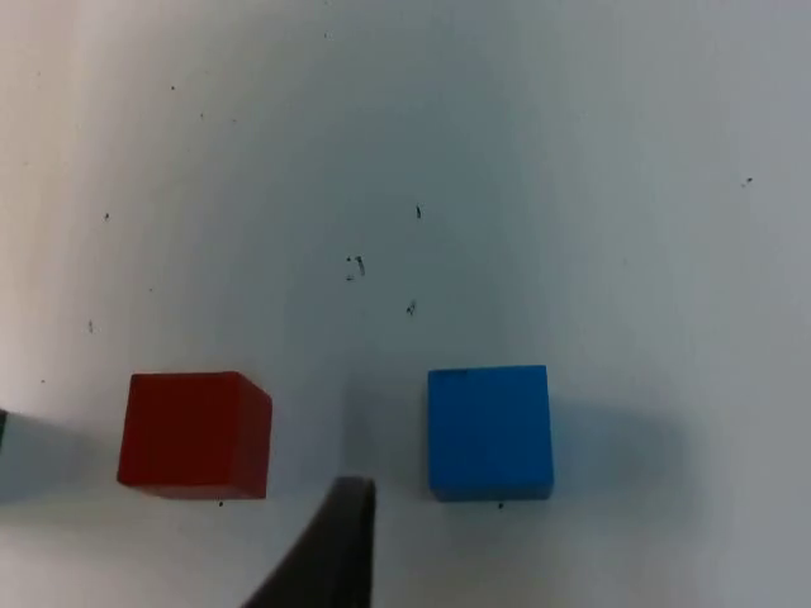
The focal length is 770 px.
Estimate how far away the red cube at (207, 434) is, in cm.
35.9
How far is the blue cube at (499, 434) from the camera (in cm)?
31.7
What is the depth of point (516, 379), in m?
0.324
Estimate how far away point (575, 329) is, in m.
0.380
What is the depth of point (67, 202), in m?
0.450
